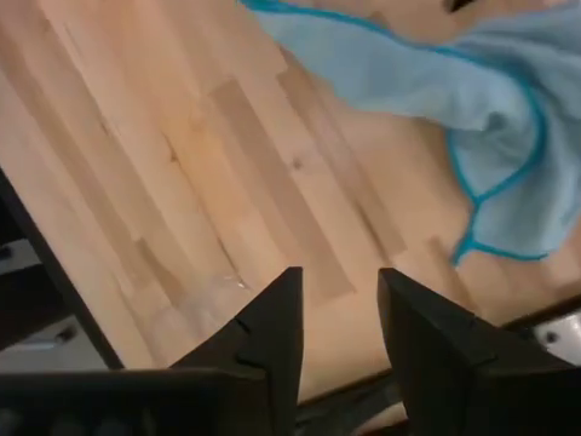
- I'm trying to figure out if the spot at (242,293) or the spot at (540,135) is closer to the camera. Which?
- The spot at (540,135)
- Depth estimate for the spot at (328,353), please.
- 14.8 inches
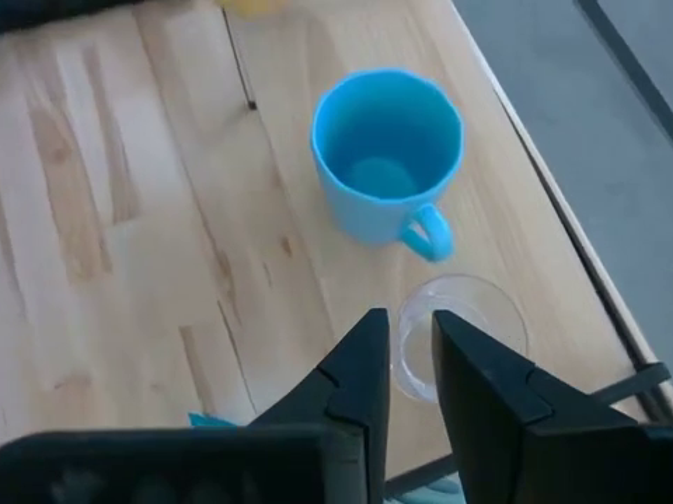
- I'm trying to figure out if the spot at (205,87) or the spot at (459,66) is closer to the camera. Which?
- The spot at (459,66)
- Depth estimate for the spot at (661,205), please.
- 51.0 inches
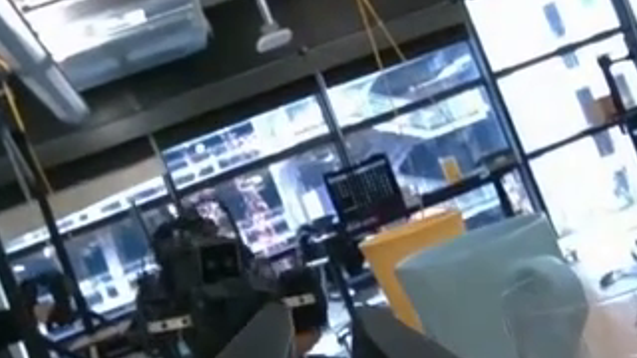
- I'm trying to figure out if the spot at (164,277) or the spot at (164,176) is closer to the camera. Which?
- The spot at (164,277)
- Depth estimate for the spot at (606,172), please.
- 194.8 inches
